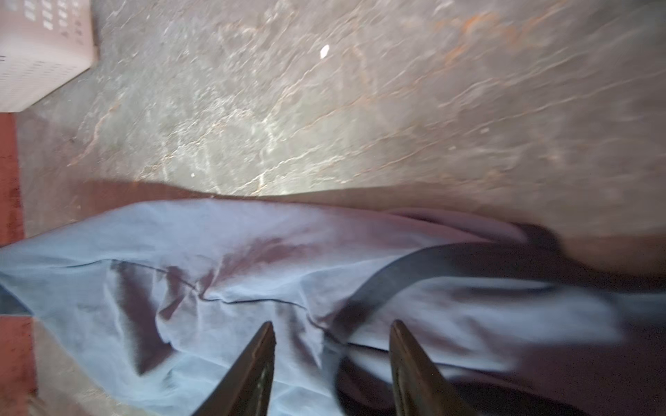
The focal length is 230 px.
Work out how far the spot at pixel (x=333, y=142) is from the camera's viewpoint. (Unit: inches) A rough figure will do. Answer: approximately 7 in
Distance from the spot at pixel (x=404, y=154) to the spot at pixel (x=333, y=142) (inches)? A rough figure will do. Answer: approximately 2 in
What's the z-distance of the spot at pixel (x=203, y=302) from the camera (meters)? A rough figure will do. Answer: approximately 0.19 m
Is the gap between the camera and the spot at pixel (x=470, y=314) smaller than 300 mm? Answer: yes
